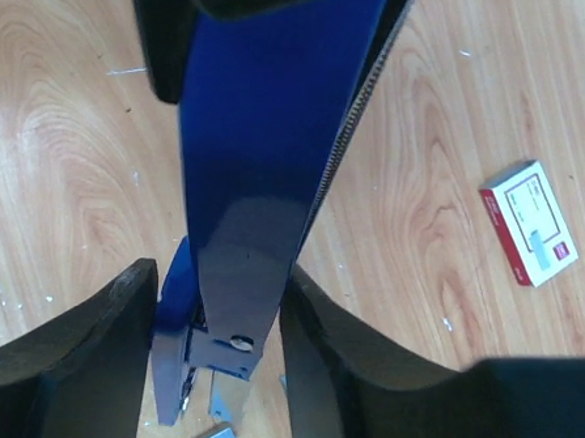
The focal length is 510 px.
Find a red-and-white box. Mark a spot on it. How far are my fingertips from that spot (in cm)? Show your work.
Where the fingertips would meet: pixel (216, 275), depth: about 14.9 cm
Red-and-white box: pixel (520, 199), depth: about 30.6 cm
Ahead = object depth - fingertip depth = 30.6 - 14.9 = 15.7 cm
Right of the fingertips: about 17.7 cm
Down from the fingertips: about -2.5 cm
Straight-line distance = sqrt(ahead^2 + right^2 + down^2) = sqrt(15.7^2 + 17.7^2 + (-2.5)^2) = 23.8 cm
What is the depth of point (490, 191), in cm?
30.3
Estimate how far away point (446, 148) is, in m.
0.307
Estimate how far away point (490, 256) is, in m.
0.316
